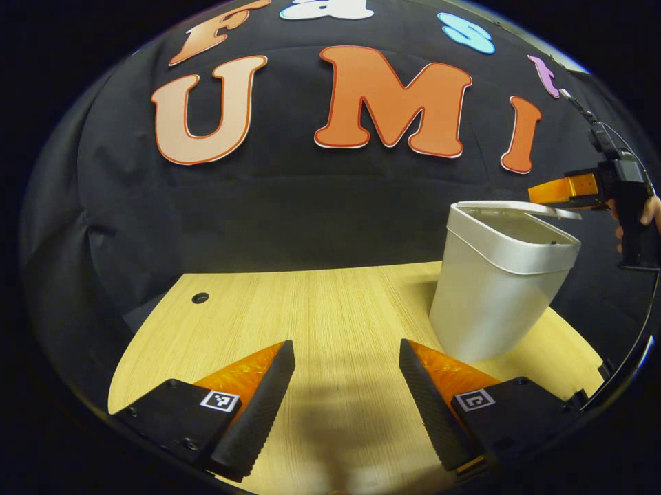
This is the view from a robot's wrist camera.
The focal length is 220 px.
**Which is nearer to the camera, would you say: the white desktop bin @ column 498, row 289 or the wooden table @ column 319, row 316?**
white desktop bin

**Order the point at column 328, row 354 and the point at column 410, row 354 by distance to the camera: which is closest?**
point at column 410, row 354

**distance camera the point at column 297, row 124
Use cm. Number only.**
38.9

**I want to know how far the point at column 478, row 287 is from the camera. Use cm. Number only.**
25.2

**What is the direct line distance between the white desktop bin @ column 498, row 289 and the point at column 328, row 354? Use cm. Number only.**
30.3

